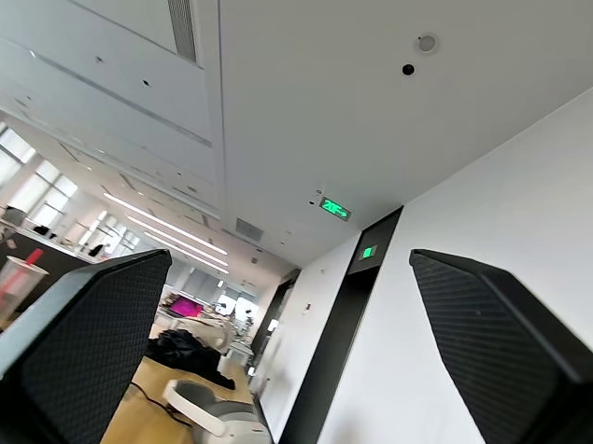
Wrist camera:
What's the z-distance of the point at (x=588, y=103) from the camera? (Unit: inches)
~50.8 inches
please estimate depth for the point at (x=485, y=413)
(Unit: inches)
~2.5 inches
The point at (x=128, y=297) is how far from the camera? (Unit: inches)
~2.9 inches
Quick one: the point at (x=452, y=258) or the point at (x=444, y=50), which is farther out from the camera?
the point at (x=444, y=50)
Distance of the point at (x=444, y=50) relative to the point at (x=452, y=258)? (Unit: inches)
~68.8 inches
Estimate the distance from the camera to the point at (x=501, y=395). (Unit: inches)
~2.3 inches
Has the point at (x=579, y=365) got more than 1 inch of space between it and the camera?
yep
